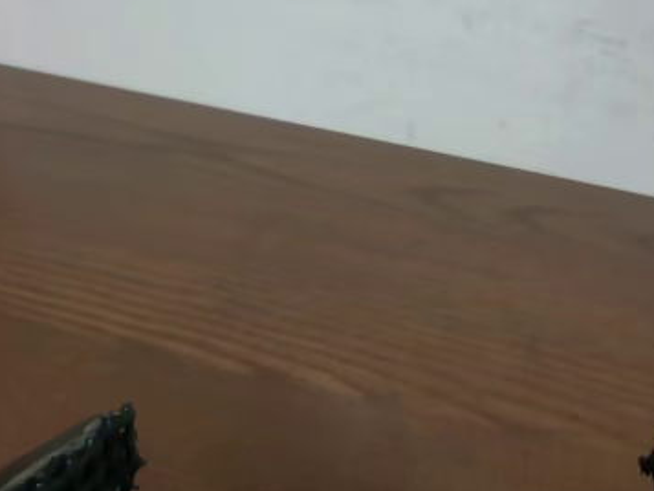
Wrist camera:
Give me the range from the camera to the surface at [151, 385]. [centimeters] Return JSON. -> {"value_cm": 32.2}
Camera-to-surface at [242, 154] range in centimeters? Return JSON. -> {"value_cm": 56.2}
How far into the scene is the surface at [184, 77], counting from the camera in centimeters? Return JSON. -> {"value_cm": 64.3}
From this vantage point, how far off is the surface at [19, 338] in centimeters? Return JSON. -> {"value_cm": 34.3}
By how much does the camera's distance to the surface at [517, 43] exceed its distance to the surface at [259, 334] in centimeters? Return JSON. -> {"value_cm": 18.1}
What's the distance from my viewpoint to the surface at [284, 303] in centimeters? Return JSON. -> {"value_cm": 38.6}
